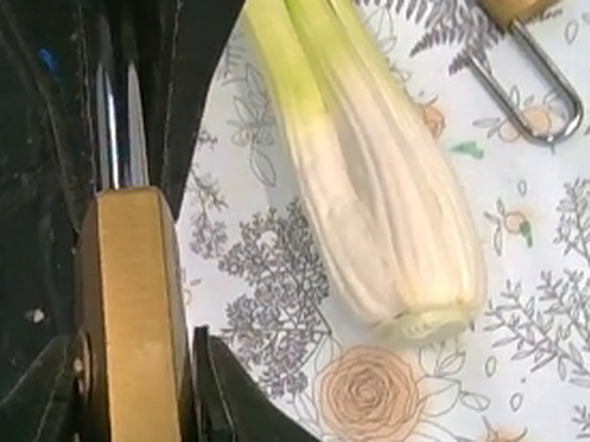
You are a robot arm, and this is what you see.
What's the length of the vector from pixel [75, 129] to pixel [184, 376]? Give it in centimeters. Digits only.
5.7
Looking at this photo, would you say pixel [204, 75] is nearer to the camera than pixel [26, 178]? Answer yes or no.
Yes.
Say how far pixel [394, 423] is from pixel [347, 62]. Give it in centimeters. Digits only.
14.3
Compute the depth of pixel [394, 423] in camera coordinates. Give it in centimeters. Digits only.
33.2
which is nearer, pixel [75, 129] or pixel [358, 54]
pixel [75, 129]
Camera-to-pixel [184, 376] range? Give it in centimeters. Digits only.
10.6
